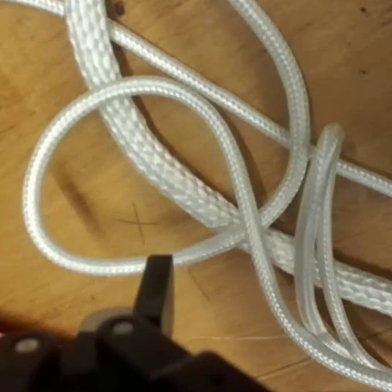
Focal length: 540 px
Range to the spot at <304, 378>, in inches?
The spot at <304, 378> sits about 9.8 in away.
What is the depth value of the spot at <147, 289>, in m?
Its depth is about 0.134 m.
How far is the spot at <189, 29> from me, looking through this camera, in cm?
Close to 19.0 cm.
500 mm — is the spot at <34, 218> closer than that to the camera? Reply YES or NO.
YES
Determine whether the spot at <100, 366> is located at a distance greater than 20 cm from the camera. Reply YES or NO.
NO
